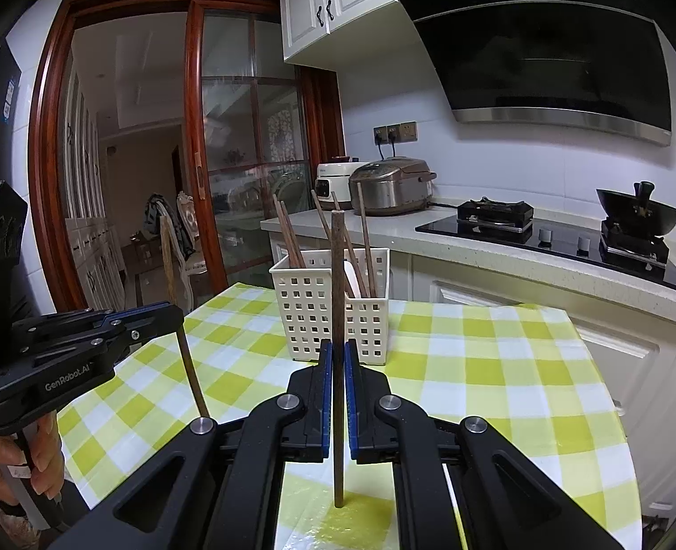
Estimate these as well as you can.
- Estimate how far from the lens the spot at pixel 249,364 is. Measure in centimeters.
- 39.3 centimeters
- depth of the spot at pixel 177,131 relative to the spot at pixel 289,458, how much more
Measure in centimeters.
- 402.3 centimeters
- Q: distance between the spot at pixel 394,271 and the spot at pixel 488,224 (centimeters)?
- 30.7 centimeters
- How far back from the lens is the spot at pixel 488,224 (centimeters)?
- 68.2 centimeters
- How long would a straight line from the spot at pixel 177,131 to the spot at pixel 333,193 be (centimeters)?
- 483.2 centimeters
